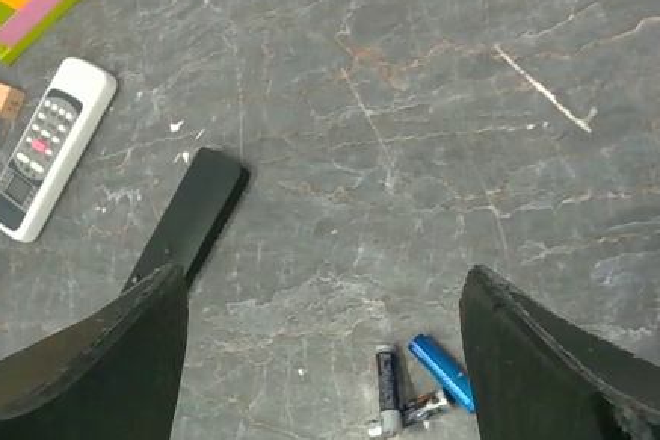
the white remote control at (38, 170)/the bright blue battery at (434, 359) farther from lens: The white remote control.
the white remote control at (38, 170) major axis length: 0.13 meters.
